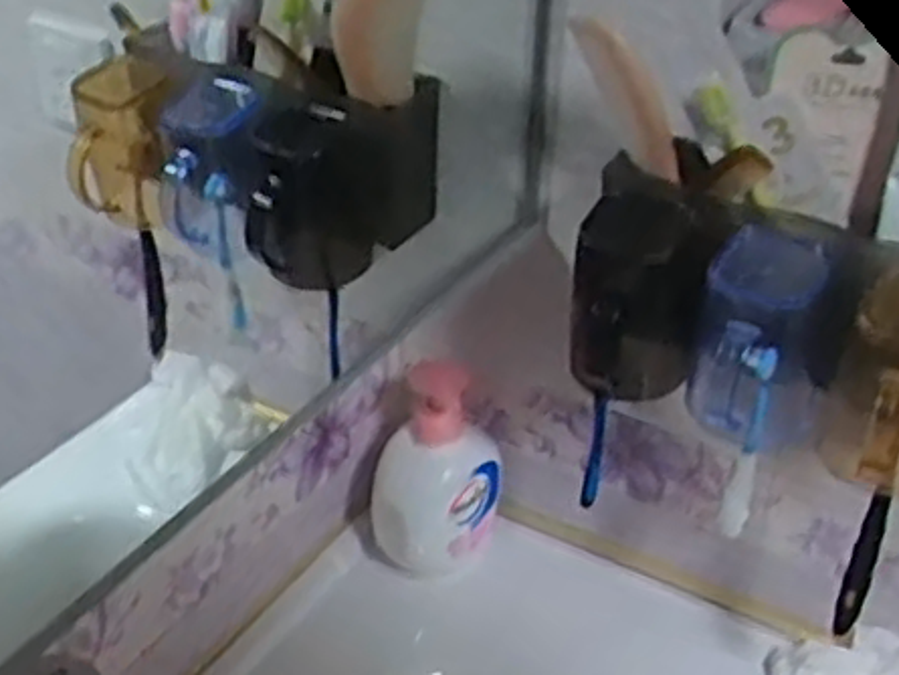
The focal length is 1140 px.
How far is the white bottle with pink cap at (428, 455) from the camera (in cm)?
86.0
